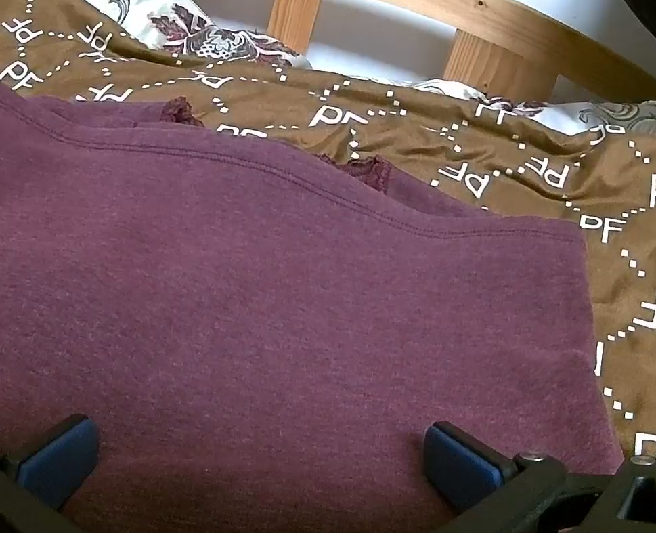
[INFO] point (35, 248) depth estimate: 6.8 inches
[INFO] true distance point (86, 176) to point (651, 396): 12.0 inches
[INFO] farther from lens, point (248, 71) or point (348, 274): Point (248, 71)
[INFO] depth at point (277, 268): 8.2 inches
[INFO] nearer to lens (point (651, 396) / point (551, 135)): Point (651, 396)
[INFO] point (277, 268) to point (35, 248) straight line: 3.9 inches
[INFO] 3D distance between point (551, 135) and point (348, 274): 9.3 inches
